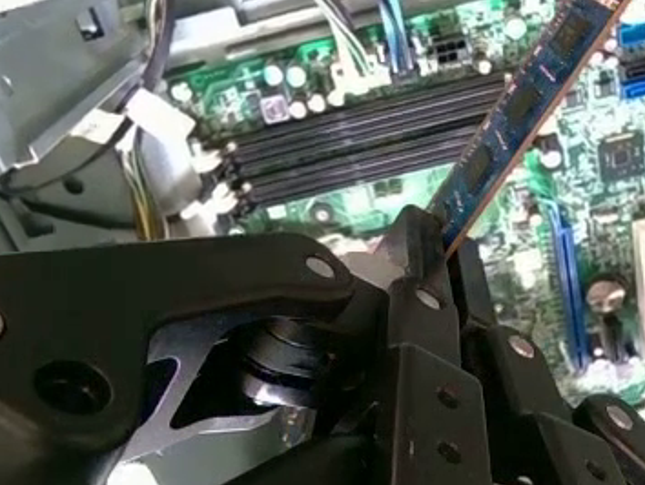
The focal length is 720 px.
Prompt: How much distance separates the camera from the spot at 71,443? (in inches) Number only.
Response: 2.7

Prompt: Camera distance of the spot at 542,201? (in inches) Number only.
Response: 13.6

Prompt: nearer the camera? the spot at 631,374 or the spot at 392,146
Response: spot at 392,146

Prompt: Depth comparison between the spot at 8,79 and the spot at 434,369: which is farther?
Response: spot at 8,79

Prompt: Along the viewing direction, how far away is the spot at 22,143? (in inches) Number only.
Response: 8.4

